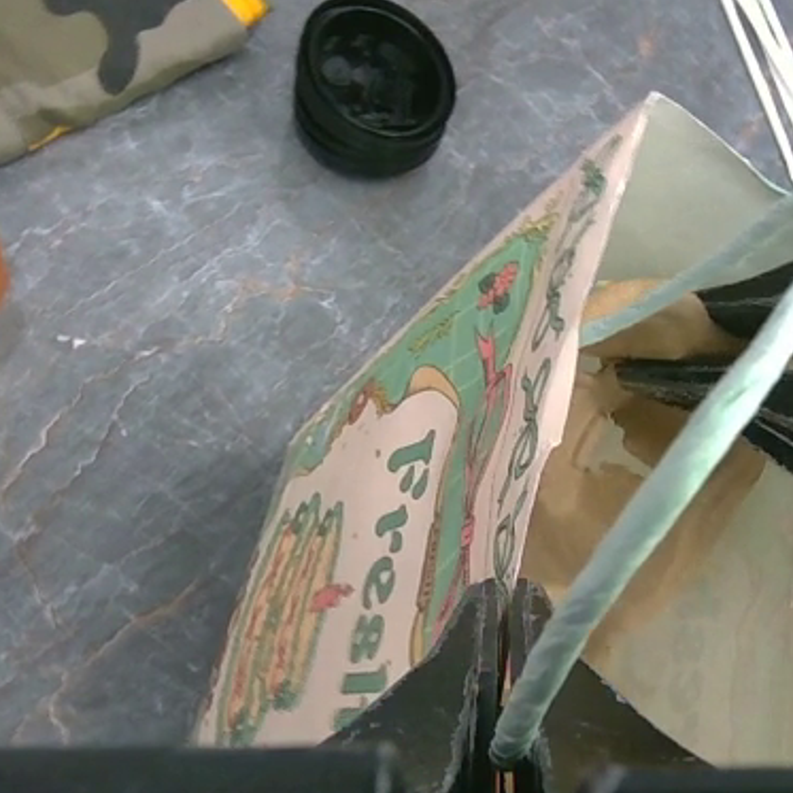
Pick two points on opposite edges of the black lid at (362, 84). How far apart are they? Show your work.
True size ≈ 9.0 cm
Edges: (295, 81), (454, 90)
Size in the image = √((454 − 295)² + (90 − 81)²) = 159 px
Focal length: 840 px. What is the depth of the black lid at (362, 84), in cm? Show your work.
Distance from the camera = focal length × true size / size in the image = 840 × 9.0 / 159 = 47.5 cm
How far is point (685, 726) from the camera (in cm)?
26.1
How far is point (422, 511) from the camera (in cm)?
18.6
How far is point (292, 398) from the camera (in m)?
0.438
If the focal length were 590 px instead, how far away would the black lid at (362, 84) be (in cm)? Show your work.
Distance from the camera = focal length × true size / size in the image = 590 × 9.0 / 159 = 33.4 cm
